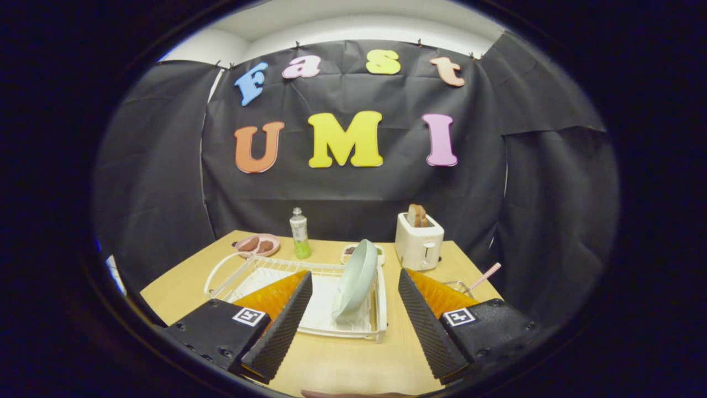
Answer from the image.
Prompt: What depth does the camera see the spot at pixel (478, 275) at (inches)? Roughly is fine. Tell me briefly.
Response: About 17 inches from the camera.

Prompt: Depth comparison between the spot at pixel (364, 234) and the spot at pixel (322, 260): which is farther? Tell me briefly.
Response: The more distant is the spot at pixel (364, 234).

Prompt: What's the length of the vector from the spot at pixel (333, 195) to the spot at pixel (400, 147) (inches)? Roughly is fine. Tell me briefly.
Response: It's about 15 inches.

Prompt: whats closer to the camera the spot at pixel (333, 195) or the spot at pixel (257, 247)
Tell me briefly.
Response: Should be the spot at pixel (257, 247).

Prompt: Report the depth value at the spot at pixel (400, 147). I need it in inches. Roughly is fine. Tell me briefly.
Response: It's 30 inches away.

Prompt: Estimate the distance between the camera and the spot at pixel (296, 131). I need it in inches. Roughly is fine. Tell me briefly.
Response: That's 29 inches.

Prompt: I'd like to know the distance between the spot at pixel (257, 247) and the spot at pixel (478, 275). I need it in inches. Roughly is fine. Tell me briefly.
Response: It comes to 33 inches.

